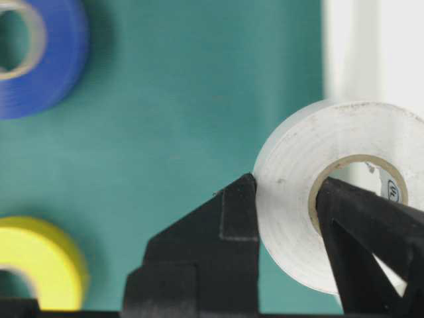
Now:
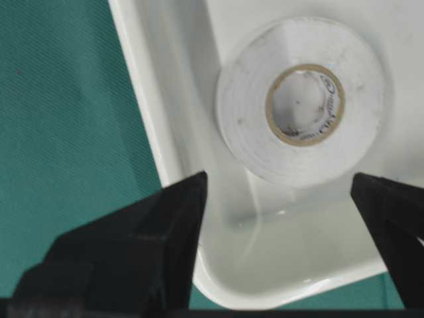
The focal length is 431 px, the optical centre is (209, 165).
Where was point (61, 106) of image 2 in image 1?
[236, 119]
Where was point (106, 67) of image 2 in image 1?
[279, 91]
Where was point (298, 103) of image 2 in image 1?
out of view
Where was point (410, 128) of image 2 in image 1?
out of view
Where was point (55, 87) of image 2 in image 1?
[235, 103]
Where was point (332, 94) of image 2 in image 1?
out of view
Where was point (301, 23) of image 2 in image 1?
out of view
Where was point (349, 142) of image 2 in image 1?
out of view
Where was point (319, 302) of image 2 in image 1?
out of view
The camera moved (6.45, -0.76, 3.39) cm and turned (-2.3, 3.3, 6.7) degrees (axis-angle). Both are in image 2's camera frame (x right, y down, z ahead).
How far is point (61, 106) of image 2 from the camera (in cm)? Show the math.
In image 1: (236, 119)
Lens distortion: small
Without the rotation = (236, 119) rotated by (2.3, -3.3, -6.7) degrees = (205, 100)
Shift in x = 205 - 61 = 144 px
Pixels from centre = 205 - 209 = -4 px
Depth = (focal length * move right - pixels from centre * move ahead) / shift = (431 * 6.45 - (-4) * 3.39) / 144 = (2779.95 - (-13.56)) / 144 = 2793.51 / 144 = 19.4 cm
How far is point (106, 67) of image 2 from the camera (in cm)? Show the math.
In image 1: (279, 91)
Lens distortion: small
Without the rotation = (279, 91) rotated by (2.3, -3.3, -6.7) degrees = (244, 67)
Shift in x = 244 - 106 = 138 px
Pixels from centre = 244 - 209 = 35 px
Depth = (focal length * move right - pixels from centre * move ahead) / shift = (431 * 6.45 - 35 * 3.39) / 138 = (2779.95 - 118.65) / 138 = 2661.3 / 138 = 19.3 cm
